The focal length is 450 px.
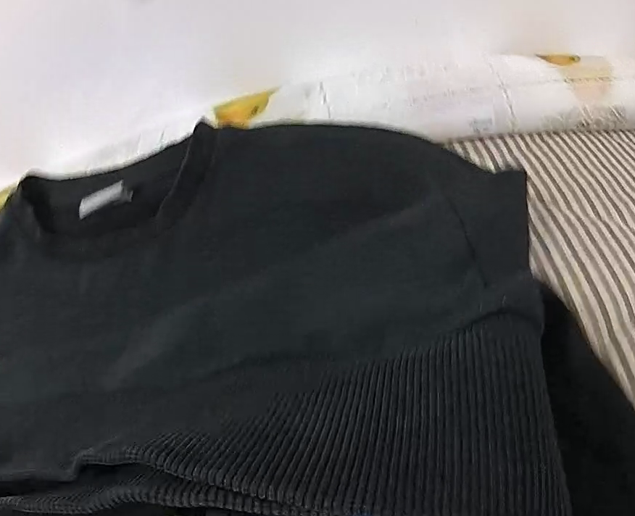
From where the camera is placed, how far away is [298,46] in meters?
0.310

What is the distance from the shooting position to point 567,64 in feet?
1.032

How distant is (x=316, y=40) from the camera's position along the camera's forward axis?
0.308 m

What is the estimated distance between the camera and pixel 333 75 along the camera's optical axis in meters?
0.327

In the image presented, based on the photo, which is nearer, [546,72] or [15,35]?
[15,35]

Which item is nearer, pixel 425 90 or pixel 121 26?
pixel 121 26

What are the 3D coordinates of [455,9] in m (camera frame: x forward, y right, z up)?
(0.291, 0.103, 0.190)

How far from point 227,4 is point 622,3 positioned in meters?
0.317

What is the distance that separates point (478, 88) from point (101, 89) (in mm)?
298

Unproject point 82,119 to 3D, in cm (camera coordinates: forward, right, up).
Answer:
(32.9, -19.1, 12.2)

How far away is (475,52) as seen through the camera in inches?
12.36

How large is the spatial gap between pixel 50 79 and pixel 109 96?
0.179 ft

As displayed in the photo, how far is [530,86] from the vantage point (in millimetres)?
325

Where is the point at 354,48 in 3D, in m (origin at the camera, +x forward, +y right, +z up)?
(0.313, 0.028, 0.158)

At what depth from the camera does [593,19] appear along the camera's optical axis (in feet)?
0.933

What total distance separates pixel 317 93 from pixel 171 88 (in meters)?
0.113

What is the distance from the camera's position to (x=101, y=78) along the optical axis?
309 millimetres

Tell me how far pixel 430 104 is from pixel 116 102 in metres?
0.246

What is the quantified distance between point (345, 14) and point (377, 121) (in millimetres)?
88

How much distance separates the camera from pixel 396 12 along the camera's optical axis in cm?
29.5
